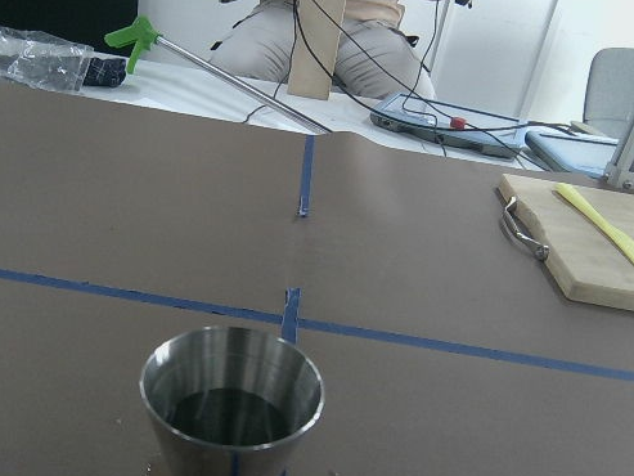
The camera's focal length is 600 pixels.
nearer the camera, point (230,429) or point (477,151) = point (230,429)
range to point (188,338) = 16.9 centimetres
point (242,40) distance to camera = 149.6 centimetres
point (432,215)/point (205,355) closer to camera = point (205,355)
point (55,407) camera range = 28.6 centimetres
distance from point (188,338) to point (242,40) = 143.5 centimetres
